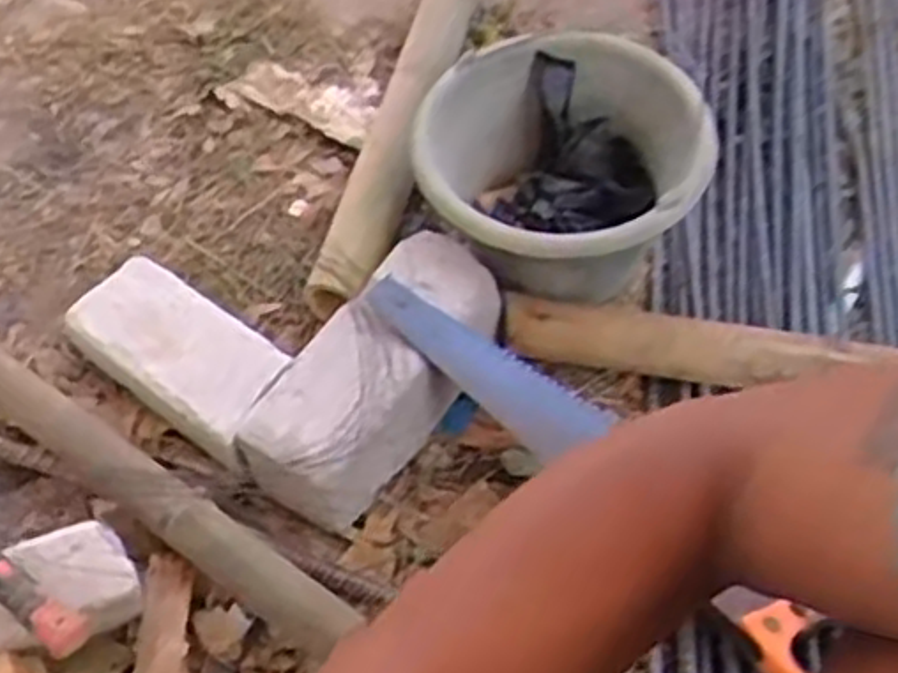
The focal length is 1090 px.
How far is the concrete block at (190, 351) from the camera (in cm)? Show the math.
Edges: (91, 288), (251, 406)
Actual size ~ 17.7 cm
Size in pixels = sqrt((251 - 91)**2 + (406 - 288)**2) = 199 px
Depth = focal length * actual size / size in pixels = 1090 * 17.7 / 199 = 96.9 cm
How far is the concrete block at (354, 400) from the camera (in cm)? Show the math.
Edges: (480, 263), (272, 499)
Actual size ~ 27.3 cm
Size in pixels = sqrt((480 - 272)**2 + (499 - 263)**2) = 315 px
Depth = focal length * actual size / size in pixels = 1090 * 27.3 / 315 = 94.5 cm
